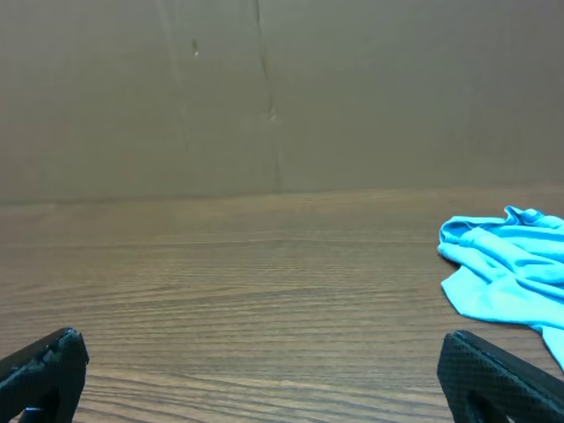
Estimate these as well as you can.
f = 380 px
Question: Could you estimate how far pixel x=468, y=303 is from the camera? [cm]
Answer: 36.0

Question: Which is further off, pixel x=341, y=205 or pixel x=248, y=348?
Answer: pixel x=341, y=205

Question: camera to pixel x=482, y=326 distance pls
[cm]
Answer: 34.0

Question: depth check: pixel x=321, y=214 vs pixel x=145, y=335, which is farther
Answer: pixel x=321, y=214

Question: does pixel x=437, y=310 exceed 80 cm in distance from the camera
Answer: No.

